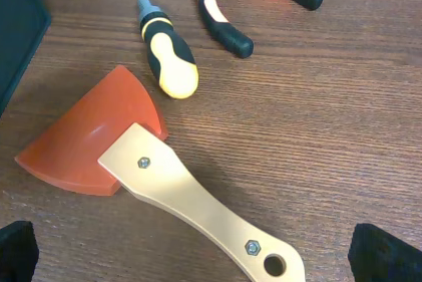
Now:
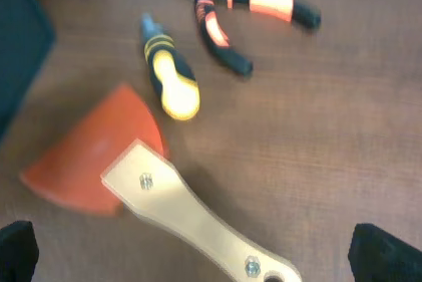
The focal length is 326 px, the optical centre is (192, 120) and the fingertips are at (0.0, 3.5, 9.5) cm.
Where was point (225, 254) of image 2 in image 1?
[224, 233]
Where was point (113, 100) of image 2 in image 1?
[111, 81]
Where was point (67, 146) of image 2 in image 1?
[63, 128]
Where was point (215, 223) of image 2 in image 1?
[214, 203]
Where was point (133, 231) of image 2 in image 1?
[131, 214]
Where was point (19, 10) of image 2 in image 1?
out of view
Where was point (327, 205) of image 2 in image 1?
[328, 183]
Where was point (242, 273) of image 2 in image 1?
[241, 251]
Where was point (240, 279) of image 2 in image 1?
[239, 257]
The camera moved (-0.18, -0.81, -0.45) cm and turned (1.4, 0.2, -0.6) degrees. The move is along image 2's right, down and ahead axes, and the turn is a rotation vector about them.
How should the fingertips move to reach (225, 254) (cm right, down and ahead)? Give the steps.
Match in image 1: (224, 233)
Lens distortion: small
Corrected for the turn = (224, 233) rotated by (-1.4, -0.2, 0.6) degrees = (222, 242)
Parallax in y = 242 - 254 = -12 px
Pixels from centre = 242 - 120 = 122 px
Depth = (focal length · move down - pixels from centre · move ahead) / parallax = (326 · (-0.81) - 122 · (-0.45)) / (-12) = (-264.06 - (-54.9)) / (-12) = -209.16 / (-12) = 17.4 cm
Right of the camera = (x - centre x) · depth / focal length = (225 - 192) · 17.4 / 326 = 1.8 cm
Down from the camera = (y - centre y) · depth / focal length = (254 - 120) · 17.4 / 326 = 7.2 cm
From the fingertips = (right, down, depth) - fingertips = (1.8, 7.2, 17.4) - (0.0, 3.5, 9.5) = (1.8, 3.7, 7.9) cm
Between the fingers? no
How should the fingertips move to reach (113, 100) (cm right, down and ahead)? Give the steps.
Match in image 1: (111, 81)
Lens distortion: small
Corrected for the turn = (111, 81) rotated by (-1.4, -0.2, 0.6) degrees = (110, 88)
Parallax in y = 88 - 100 = -12 px
Pixels from centre = 88 - 120 = -32 px
Depth = (focal length · move down - pixels from centre · move ahead) / parallax = (326 · (-0.81) - (-32) · (-0.45)) / (-12) = (-264.06 - 14.4) / (-12) = -278.46 / (-12) = 23.2 cm
Right of the camera = (x - centre x) · depth / focal length = (113 - 192) · 23.2 / 326 = -5.6 cm
Down from the camera = (y - centre y) · depth / focal length = (100 - 120) · 23.2 / 326 = -1.4 cm
From the fingertips = (right, down, depth) - fingertips = (-5.6, -1.4, 23.2) - (0.0, 3.5, 9.5) = (-5.6, -4.9, 13.7) cm
Between the fingers? no
